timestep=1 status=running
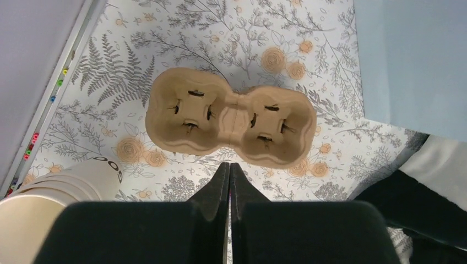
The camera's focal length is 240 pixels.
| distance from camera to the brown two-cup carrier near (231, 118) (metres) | 0.270 |
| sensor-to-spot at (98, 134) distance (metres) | 0.362 |
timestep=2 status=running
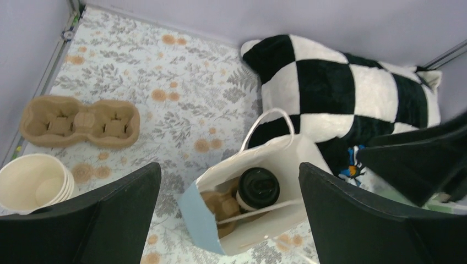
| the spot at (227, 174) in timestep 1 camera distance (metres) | 0.121 |
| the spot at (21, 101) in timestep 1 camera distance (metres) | 0.350 |
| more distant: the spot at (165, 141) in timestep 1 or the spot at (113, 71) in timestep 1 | spot at (113, 71) in timestep 1 |
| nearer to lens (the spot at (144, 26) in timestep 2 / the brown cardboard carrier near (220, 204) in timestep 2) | brown cardboard carrier near (220, 204) in timestep 2 |
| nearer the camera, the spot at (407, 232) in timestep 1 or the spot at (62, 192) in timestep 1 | spot at (62, 192) in timestep 1 |
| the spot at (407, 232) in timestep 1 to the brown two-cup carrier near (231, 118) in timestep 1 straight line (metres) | 0.442 |
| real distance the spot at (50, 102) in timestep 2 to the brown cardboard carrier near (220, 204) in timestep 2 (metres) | 0.425 |
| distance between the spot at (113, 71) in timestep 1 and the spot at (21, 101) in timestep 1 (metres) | 0.148 |
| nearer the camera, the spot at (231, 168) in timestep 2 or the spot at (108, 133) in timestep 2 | spot at (231, 168) in timestep 2 |
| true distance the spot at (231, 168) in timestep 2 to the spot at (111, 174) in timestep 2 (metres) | 0.290 |
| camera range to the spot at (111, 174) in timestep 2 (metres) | 0.535 |
